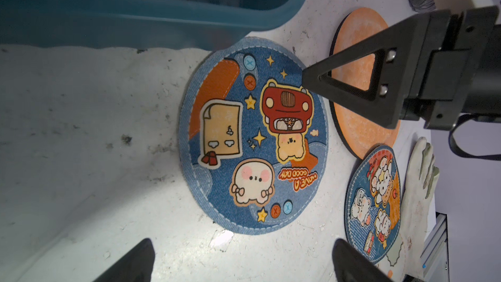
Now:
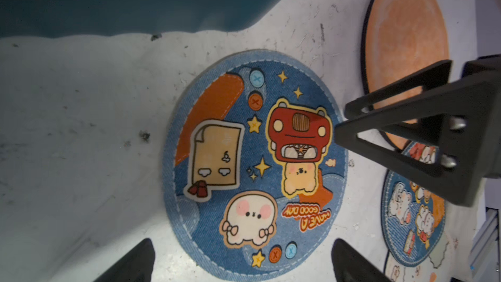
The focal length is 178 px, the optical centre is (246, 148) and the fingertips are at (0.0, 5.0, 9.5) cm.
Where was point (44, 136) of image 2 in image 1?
[28, 135]
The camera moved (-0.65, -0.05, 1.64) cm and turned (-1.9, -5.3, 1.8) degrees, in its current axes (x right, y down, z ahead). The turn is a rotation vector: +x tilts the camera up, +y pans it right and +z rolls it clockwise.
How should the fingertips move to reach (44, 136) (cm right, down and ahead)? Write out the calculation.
Same point in image 1: (28, 135)
Lens distortion: small
Corrected for the turn = (28, 135) rotated by (1.9, 5.3, -1.8) degrees = (64, 137)
Disparity in x = 64 − 44 = 20 px
Pixels from centre = 64 − 246 = -182 px
Depth = (focal length × move right − pixels from centre × move ahead) ÷ disparity = (178 × (-0.65) − (-182) × 1.64) ÷ 20 = (-115.7 − (-298.48)) ÷ 20 = 182.78 ÷ 20 = 9.1 cm
Right of the camera = (x − centre x) × depth ÷ focal length = (44 − 246) × 9.1 ÷ 178 = -10.3 cm
Down from the camera = (y − centre y) × depth ÷ focal length = (136 − 148) × 9.1 ÷ 178 = -0.6 cm
From the fingertips = (right, down, depth) − fingertips = (-10.3, -0.6, 9.1) − (0.0, 5.0, 9.5) = (-10.3, -5.6, -0.4) cm
Is that point where the fingertips would close? no
